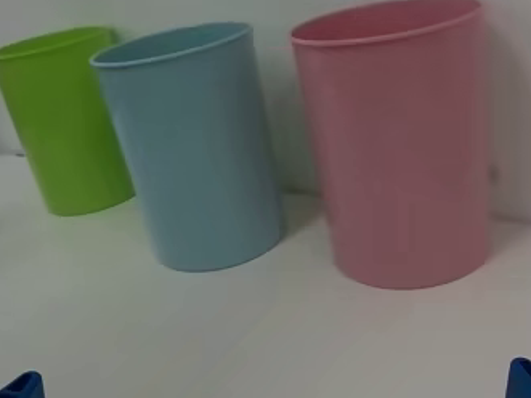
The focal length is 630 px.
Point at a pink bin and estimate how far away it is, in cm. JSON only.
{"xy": [397, 146], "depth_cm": 46.7}
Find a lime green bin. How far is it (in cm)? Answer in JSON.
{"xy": [58, 116], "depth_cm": 75.1}
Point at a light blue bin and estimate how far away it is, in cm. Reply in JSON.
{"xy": [196, 146], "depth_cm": 56.4}
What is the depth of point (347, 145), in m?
0.481
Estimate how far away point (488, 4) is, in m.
0.513
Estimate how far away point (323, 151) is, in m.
0.508
